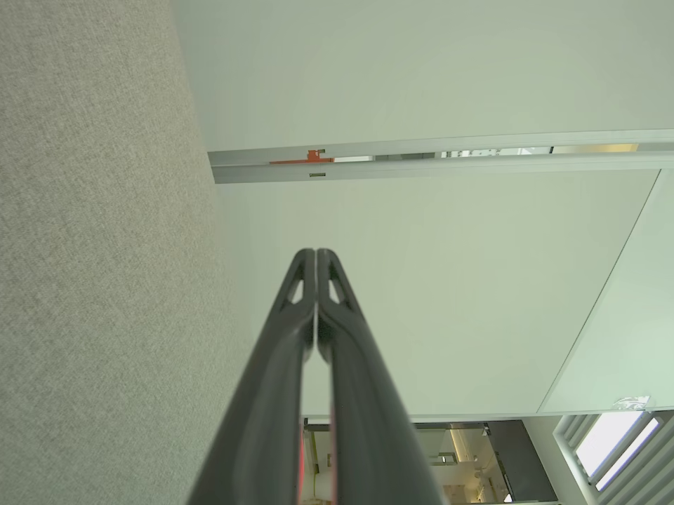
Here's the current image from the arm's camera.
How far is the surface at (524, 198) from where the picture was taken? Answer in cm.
78.9
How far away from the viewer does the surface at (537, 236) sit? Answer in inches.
33.4
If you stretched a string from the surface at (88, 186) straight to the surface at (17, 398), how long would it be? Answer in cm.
11.7
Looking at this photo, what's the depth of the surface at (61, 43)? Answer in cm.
16.6
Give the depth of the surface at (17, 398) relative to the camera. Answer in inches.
5.7
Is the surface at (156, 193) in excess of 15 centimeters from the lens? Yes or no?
Yes.
